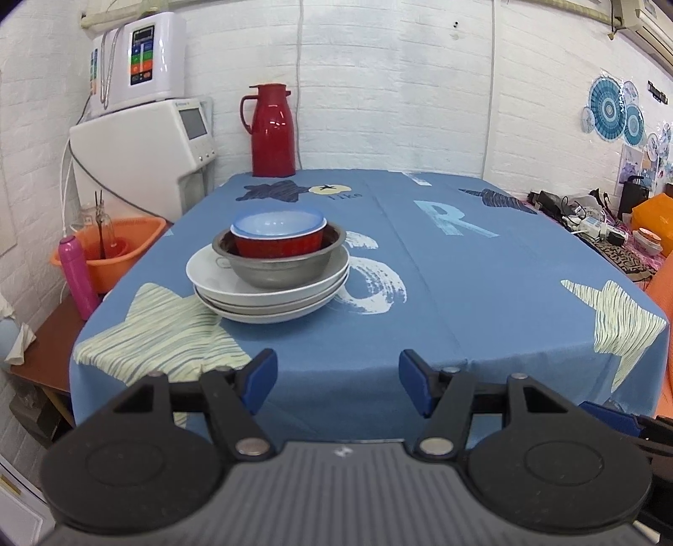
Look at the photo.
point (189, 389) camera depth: 8.6cm
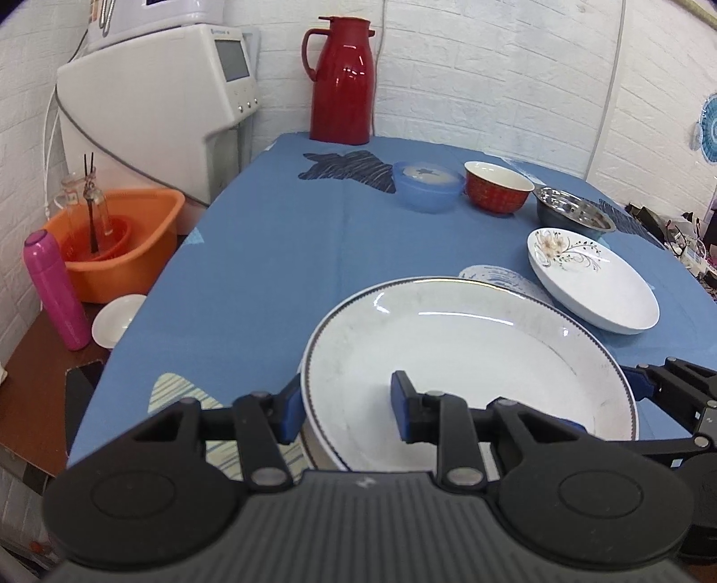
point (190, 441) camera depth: 7.1cm
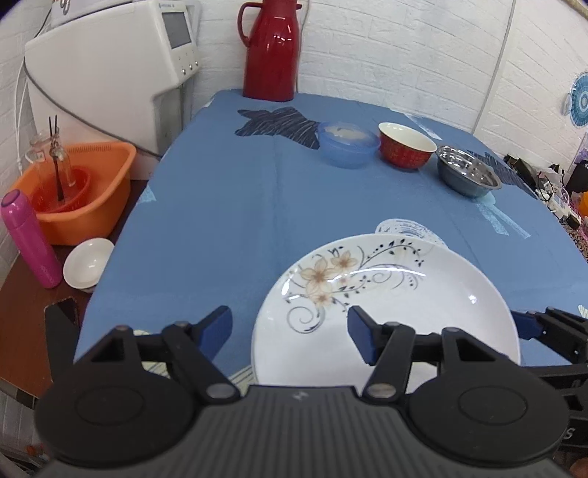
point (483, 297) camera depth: 16.9cm
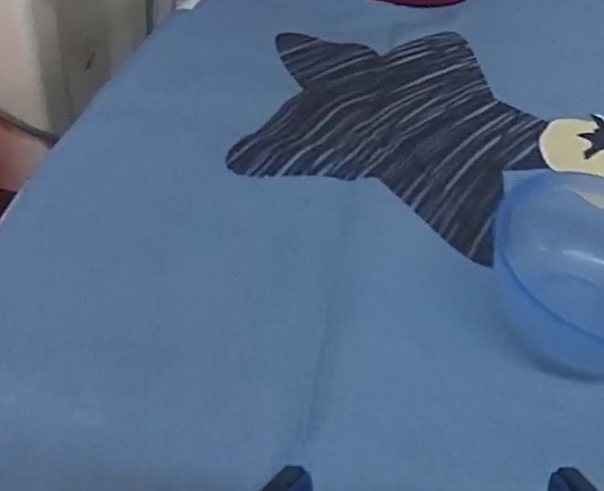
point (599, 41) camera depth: 49.4cm
